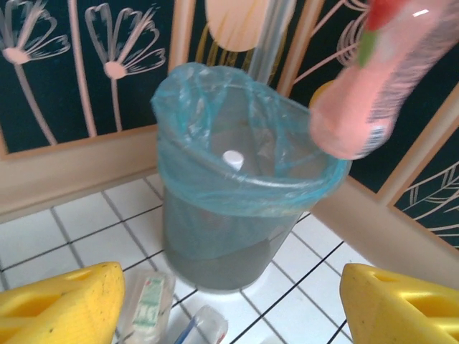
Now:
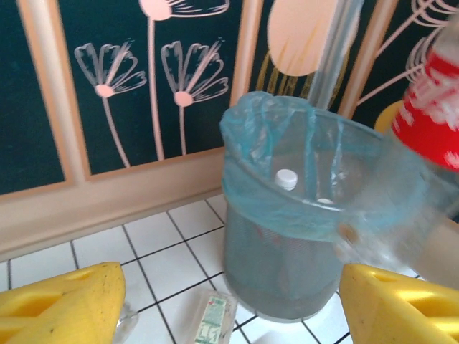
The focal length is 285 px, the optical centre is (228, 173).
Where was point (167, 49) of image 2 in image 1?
[93, 11]
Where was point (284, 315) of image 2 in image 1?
[223, 287]
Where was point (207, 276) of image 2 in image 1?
[146, 256]
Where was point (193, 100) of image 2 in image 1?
[127, 72]
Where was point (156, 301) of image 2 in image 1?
hidden
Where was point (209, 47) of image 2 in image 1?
[142, 14]
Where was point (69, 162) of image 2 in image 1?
out of view
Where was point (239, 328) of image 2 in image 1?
[180, 303]
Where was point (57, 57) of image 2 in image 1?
out of view
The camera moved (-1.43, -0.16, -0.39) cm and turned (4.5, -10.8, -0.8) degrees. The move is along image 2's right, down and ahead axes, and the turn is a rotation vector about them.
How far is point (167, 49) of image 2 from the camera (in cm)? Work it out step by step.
Match in image 1: (93, 11)
Lens distortion: small
With the camera's turn undone = (93, 11) rotated by (-4.5, 10.8, 0.8) degrees = (160, 47)
Disparity in x = 160 − 167 = -7 px, too small to triangulate
Estimated depth ≈ 49.2 cm
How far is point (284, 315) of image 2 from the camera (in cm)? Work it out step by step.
Match in image 1: (223, 287)
Lens distortion: small
With the camera's turn undone = (223, 287) rotated by (-4.5, 10.8, 0.8) degrees = (276, 316)
Disparity in x = 276 − 284 = -8 px, too small to triangulate
Estimated depth ≈ 45.6 cm
